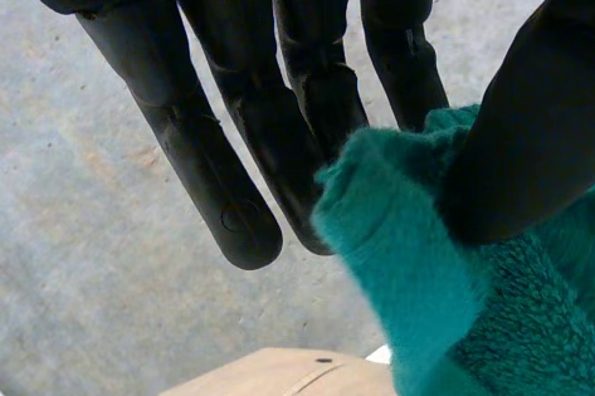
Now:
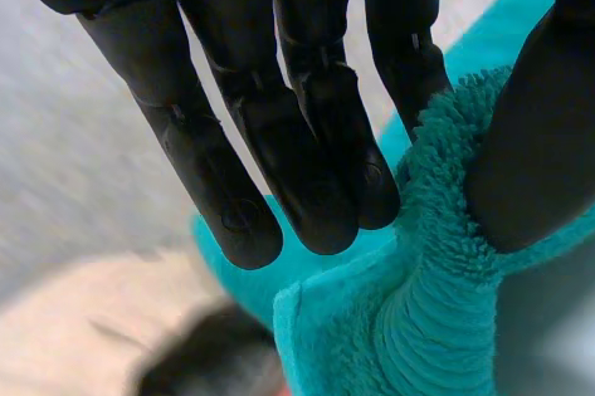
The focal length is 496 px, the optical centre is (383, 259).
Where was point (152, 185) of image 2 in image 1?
[304, 275]
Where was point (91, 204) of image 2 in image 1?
[258, 284]
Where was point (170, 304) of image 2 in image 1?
out of view
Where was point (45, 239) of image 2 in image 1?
[221, 305]
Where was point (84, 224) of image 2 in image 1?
[250, 298]
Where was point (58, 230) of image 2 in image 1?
[231, 300]
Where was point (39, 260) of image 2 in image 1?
[213, 320]
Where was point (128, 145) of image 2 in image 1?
[294, 243]
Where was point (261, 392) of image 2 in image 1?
out of view
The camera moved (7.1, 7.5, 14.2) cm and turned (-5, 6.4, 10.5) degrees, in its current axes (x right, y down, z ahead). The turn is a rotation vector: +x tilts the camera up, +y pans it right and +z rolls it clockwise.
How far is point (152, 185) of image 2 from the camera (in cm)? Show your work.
Same point in image 1: (304, 275)
Lens distortion: small
Without the rotation = (304, 275) rotated by (5, -6.4, -10.5) degrees = (247, 251)
Parallax in x = 247 - 152 = 95 px
Pixels from centre = 247 - 383 = -136 px
Depth = (focal length * move right - pixels from centre * move ahead) / parallax = (496 * 7.1 - (-136) * 14.2) / 95 = (3521.6 - (-1931.2)) / 95 = 5452.8 / 95 = 57.4 cm
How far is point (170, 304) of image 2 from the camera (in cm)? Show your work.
Same point in image 1: out of view, so can't triangulate
Estimated depth ≈ 25.8 cm
